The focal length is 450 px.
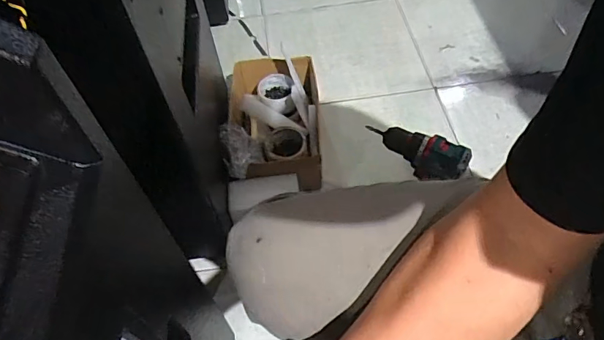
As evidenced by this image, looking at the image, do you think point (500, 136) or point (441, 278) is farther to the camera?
point (500, 136)

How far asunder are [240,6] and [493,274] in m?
1.21

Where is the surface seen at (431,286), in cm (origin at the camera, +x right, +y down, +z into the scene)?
(8.7, 7.9, 30.4)

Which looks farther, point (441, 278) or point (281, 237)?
point (281, 237)

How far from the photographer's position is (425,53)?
1.21 meters

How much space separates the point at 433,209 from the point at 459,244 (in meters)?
0.06

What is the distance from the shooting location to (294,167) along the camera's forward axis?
0.91 metres

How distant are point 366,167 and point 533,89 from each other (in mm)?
504

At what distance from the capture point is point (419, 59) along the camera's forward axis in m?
1.18

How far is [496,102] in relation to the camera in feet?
3.63

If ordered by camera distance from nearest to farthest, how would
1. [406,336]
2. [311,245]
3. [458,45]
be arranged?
1. [406,336]
2. [311,245]
3. [458,45]

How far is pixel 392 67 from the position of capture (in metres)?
1.20

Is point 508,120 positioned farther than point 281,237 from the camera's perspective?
Yes

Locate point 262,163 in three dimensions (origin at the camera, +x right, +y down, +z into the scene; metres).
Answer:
(-0.078, -0.012, 0.878)

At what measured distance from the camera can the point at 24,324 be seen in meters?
0.27

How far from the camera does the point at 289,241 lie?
36.1cm

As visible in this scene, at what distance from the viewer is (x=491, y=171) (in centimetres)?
101.6

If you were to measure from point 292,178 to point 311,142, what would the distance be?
0.336 feet

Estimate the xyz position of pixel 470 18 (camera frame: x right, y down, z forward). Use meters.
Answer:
(0.499, -0.447, 1.333)

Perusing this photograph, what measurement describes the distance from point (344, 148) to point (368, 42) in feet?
1.33

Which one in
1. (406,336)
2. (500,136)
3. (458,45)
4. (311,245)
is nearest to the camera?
(406,336)

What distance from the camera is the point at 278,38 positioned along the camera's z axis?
131.1 centimetres

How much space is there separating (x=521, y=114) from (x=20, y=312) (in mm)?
1082
